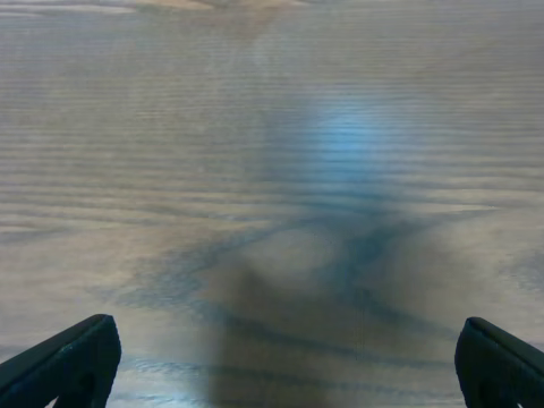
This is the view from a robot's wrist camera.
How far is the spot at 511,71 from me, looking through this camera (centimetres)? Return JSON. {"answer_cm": 25.0}
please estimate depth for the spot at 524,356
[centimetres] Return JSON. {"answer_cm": 6.9}
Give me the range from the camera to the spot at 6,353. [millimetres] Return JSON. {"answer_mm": 193}
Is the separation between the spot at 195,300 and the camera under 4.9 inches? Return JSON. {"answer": false}
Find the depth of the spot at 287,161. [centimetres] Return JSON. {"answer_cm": 23.0}
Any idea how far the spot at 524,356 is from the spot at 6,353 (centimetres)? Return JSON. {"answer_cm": 22.8}
